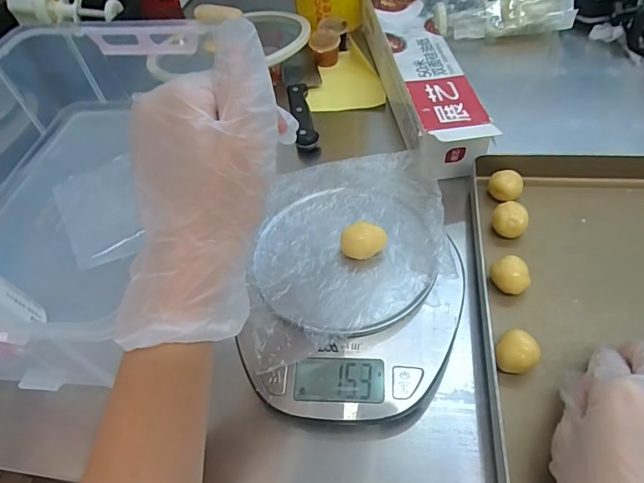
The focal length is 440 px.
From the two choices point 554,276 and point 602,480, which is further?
point 554,276

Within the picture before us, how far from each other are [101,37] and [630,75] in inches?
23.44

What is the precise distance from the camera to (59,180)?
0.469 meters

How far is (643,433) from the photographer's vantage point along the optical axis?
0.631 feet

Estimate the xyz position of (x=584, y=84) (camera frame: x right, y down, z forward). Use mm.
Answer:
(299, -179, 484)

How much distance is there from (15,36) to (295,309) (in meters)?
0.424

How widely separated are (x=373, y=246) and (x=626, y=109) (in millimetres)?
360

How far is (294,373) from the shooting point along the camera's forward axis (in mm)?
292

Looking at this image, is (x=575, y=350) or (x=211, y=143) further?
(x=575, y=350)

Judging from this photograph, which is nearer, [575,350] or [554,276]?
[575,350]

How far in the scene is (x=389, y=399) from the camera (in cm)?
27.7

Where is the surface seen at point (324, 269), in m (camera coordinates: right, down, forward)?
(0.002, 0.020, 0.321)

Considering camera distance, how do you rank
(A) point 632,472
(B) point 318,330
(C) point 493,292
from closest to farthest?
(A) point 632,472, (B) point 318,330, (C) point 493,292

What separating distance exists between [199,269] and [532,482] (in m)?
0.225

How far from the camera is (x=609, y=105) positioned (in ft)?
1.518

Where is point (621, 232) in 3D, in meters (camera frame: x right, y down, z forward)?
(0.248, -0.008, 0.349)

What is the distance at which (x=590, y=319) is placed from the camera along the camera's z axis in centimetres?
30.6

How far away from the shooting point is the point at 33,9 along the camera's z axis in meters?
0.659

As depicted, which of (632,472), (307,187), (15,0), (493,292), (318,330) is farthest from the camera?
(15,0)

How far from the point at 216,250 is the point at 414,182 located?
20.2 centimetres

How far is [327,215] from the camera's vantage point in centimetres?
35.5

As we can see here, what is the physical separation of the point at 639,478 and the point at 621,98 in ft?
1.416

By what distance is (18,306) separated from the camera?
0.335 meters
